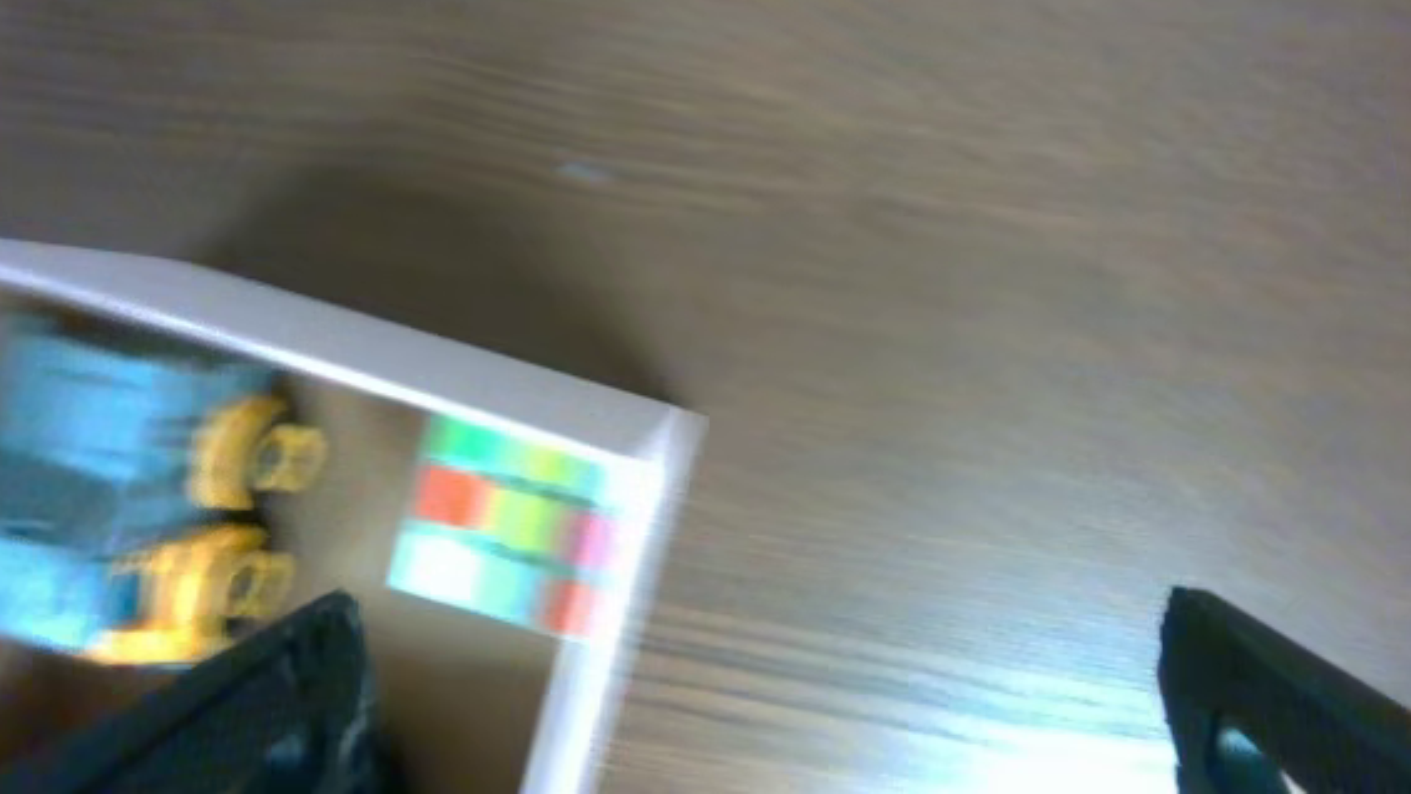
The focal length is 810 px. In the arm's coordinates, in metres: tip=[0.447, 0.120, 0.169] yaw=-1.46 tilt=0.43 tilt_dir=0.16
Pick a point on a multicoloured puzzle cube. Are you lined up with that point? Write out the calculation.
Multicoloured puzzle cube: at (503, 546)
Where the gripper would land: (756, 448)
Offset right in the picture ≈ -0.067 m
Offset up in the picture ≈ -0.020 m
Picture right, in the arm's axes = (cos(yaw), sin(yaw)) = (cos(-1.46), sin(-1.46)) = (0.111, -0.994)
Picture up, in the arm's axes = (-sin(yaw), cos(yaw)) = (0.994, 0.111)
Move = offset right × picture right + offset up × picture up = -0.067 × (0.111, -0.994) + (-0.020) × (0.994, 0.111) = (-0.027, 0.064) m
Target = tip + move = (0.447, 0.120) + (-0.027, 0.064) = (0.420, 0.184) m
Distance to move = √((-0.027)² + 0.064²) = 0.069 m
Lined up (within 0.02 m)? 0.069 ≥ 0.02, so no
